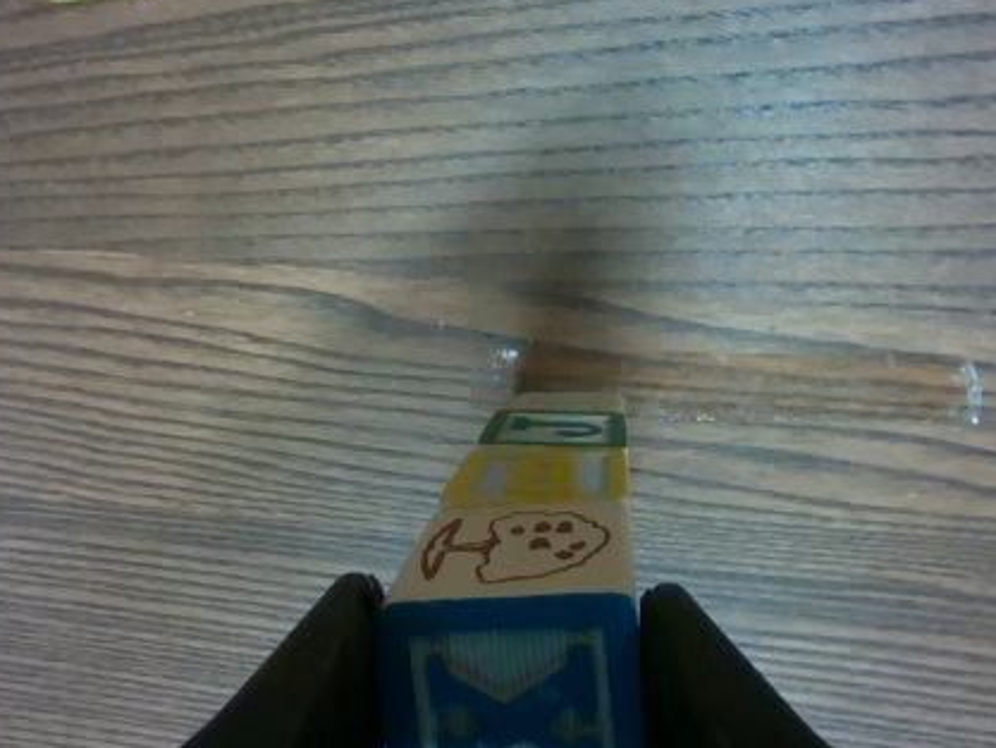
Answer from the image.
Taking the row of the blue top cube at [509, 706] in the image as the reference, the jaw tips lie above it.
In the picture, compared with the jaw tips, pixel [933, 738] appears lower.
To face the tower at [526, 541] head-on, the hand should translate 0.001 m left and 0.010 m up.
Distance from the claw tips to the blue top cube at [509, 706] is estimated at 0.019 m.
